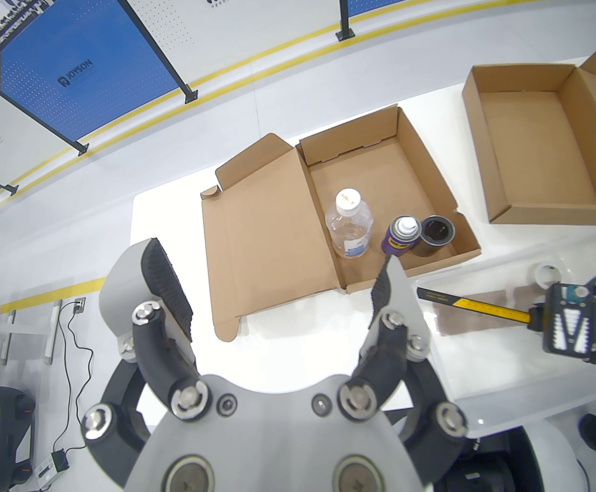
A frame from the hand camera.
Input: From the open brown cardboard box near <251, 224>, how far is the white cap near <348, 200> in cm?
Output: 25.4 cm
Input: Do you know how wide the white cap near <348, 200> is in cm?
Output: 3.0 cm
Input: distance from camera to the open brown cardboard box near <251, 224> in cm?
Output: 48.0 cm
